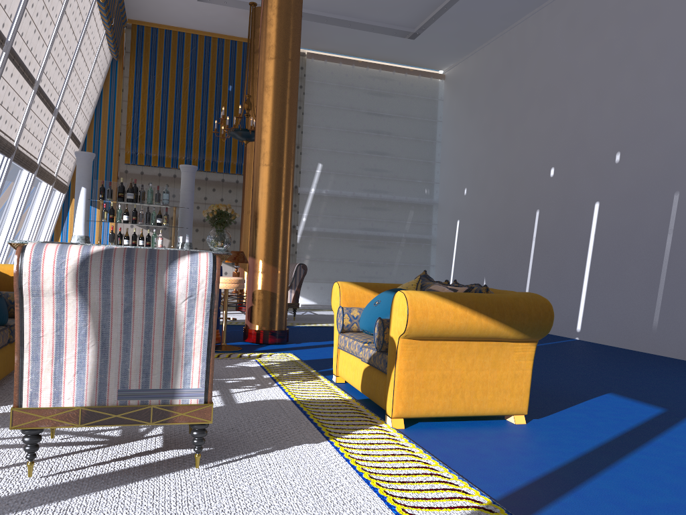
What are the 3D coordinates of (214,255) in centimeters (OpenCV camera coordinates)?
(-61, -4, 256)

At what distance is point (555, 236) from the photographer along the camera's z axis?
396 inches

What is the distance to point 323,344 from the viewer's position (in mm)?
7298

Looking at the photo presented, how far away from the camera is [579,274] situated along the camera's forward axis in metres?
9.41

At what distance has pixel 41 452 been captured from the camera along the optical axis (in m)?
2.81

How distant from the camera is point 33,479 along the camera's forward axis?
8.09ft

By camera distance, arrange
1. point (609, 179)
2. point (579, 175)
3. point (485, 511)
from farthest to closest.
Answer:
1. point (579, 175)
2. point (609, 179)
3. point (485, 511)

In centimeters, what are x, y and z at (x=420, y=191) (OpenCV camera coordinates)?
(155, -174, 1429)

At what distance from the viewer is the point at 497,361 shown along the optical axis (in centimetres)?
373

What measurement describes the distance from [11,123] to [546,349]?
24.2 feet

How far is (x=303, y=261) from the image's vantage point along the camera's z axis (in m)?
13.4

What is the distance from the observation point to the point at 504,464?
300cm

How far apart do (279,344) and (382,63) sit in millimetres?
9288

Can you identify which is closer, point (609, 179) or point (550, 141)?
point (609, 179)

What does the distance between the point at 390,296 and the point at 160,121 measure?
9.79 m

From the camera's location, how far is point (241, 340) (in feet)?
23.9

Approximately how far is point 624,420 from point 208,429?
2.78 metres

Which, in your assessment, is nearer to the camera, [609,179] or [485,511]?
[485,511]

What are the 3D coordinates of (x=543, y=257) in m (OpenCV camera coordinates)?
(3.27, -0.12, 10.33)

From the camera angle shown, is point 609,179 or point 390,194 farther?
point 390,194

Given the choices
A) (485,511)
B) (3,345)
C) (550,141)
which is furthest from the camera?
(550,141)

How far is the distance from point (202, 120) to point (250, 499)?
37.6ft

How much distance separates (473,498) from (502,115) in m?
10.5
